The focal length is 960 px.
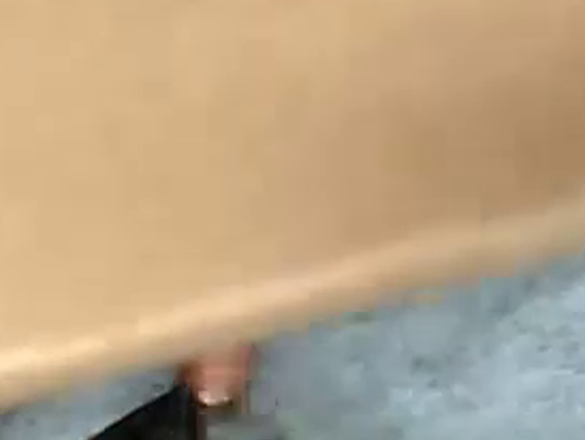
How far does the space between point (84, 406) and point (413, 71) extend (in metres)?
0.09

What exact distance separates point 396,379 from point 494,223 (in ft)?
0.27

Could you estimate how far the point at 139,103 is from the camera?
6.1 cm

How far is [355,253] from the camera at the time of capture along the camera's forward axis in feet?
0.16

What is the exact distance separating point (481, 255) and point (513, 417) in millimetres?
89

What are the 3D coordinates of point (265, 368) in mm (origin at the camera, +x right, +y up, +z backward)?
(-4, -20, -127)

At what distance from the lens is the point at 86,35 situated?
6.6 centimetres

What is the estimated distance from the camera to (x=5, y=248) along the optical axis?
58 mm

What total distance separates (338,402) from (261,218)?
8.3 cm

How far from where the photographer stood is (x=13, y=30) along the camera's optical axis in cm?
6.9

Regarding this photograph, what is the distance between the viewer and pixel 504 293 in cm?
12.0

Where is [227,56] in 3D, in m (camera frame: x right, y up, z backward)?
(-0.004, 0.010, -0.061)

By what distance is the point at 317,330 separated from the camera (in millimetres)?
124

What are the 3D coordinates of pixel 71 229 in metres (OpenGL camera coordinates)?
(-0.013, -0.001, -0.057)

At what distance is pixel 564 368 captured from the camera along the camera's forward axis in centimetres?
12.7

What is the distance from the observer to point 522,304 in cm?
12.1
